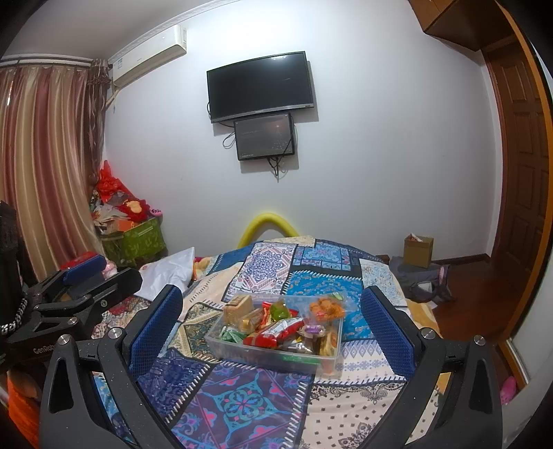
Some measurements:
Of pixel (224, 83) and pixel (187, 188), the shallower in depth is pixel (224, 83).
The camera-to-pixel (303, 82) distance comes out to 4 feet.
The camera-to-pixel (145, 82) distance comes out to 4 feet.
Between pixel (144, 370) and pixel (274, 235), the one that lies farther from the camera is pixel (274, 235).
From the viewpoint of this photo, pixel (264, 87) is 4 feet away.
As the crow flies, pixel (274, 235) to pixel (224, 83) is 4 feet.
